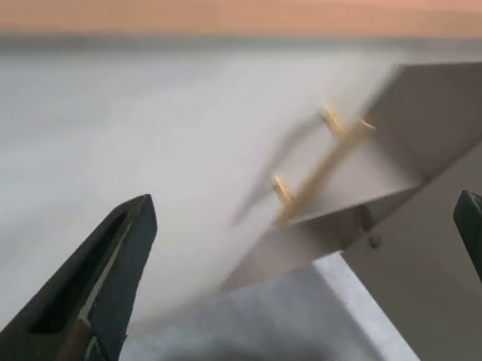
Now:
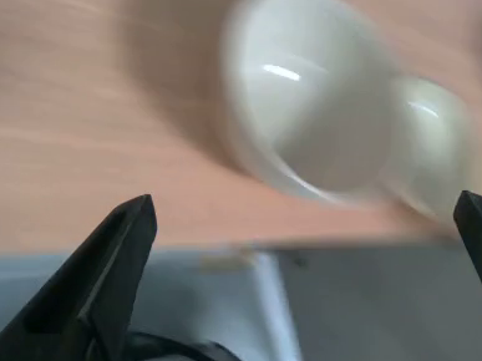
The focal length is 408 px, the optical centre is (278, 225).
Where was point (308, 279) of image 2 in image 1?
[390, 260]
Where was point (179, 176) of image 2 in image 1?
out of view
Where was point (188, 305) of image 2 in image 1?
[275, 340]
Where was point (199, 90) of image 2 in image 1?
out of view
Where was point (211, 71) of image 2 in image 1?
out of view
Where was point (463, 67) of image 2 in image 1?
out of view
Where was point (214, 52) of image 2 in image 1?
out of view
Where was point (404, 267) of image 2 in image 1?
out of view
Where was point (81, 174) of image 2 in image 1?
out of view
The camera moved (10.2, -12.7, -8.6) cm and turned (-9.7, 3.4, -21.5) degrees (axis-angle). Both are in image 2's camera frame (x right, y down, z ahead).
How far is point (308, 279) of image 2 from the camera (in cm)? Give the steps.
Same point in image 1: (390, 260)
Lens distortion: small
With the camera's turn undone = (390, 260) rotated by (9.7, -3.4, 21.5) degrees = (357, 226)
Parallax in y = 226 - 279 = -53 px
Pixels from centre = 226 - 225 = 1 px
Depth = (focal length · move down - pixels from centre · move ahead) / parallax = (408 · (-12.7) - 1 · (-8.6)) / (-53) = (-5181.6 - (-8.6)) / (-53) = -5173 / (-53) = 97.6 cm
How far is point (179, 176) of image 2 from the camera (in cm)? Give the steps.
Same point in image 1: out of view, so can't triangulate
Depth by eye ≈ 24.8 cm
